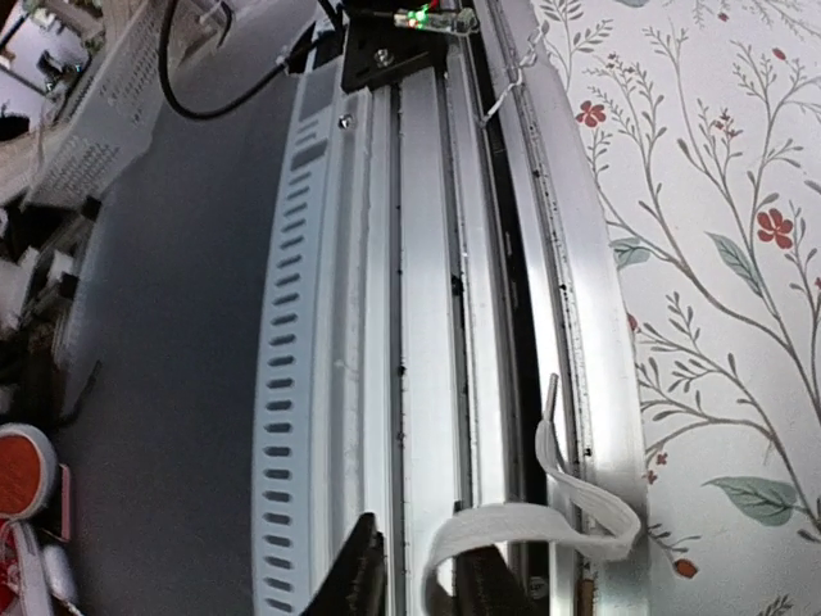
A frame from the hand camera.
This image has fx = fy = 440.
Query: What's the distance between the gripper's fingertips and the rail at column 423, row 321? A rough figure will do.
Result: roughly 4 inches
